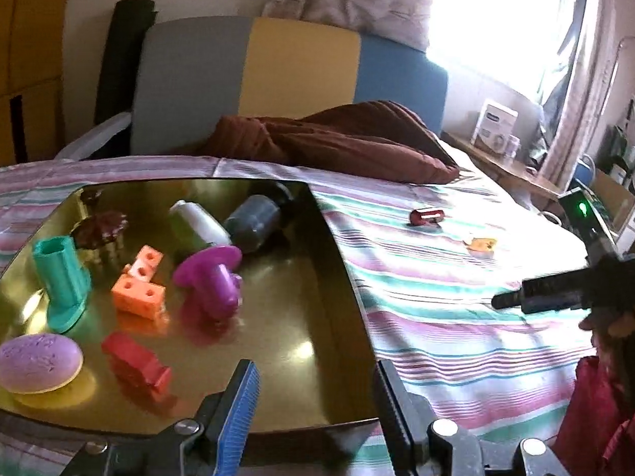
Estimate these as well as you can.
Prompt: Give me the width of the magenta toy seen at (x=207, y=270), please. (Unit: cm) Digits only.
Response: 4.8

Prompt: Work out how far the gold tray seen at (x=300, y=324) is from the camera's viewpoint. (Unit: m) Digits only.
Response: 0.252

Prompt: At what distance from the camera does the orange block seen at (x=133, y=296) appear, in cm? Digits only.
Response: 20.8

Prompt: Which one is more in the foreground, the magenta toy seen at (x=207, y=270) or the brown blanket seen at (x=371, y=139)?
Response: magenta toy

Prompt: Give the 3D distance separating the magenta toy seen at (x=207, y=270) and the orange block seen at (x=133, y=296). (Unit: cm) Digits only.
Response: 6.2

